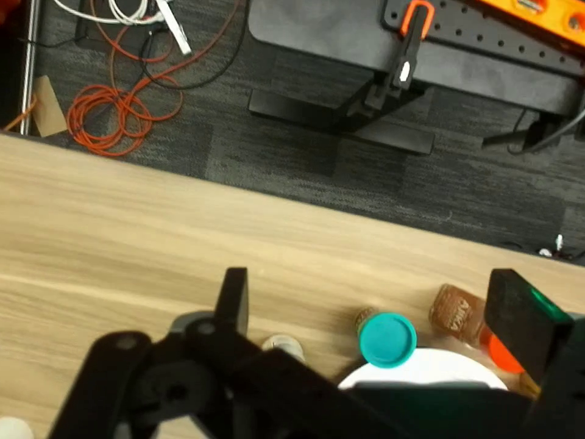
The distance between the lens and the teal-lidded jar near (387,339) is 0.4 m.
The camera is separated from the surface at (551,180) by 1.6 m.
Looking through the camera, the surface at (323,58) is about 0.5 m away.
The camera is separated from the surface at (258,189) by 1.5 m.
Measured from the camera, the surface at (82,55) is 1.5 m away.
